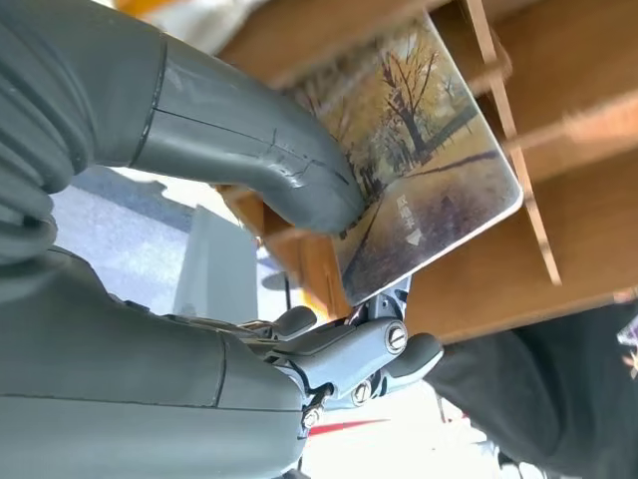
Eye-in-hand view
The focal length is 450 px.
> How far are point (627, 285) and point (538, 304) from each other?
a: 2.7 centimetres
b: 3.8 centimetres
b: 3.8 centimetres
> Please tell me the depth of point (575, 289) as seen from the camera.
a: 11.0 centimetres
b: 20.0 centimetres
b: 20.0 centimetres
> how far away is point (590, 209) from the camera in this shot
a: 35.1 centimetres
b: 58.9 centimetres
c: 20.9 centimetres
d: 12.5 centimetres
c: 20.9 centimetres
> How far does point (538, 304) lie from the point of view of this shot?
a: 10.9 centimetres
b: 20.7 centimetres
b: 20.7 centimetres
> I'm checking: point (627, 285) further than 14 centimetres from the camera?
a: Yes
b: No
a: Yes
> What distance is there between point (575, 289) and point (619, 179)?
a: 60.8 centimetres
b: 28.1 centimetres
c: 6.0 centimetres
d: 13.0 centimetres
c: 6.0 centimetres
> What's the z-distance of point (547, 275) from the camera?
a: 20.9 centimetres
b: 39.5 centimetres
a: 20.9 centimetres
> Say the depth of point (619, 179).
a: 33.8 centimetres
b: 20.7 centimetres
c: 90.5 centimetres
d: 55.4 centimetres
b: 20.7 centimetres
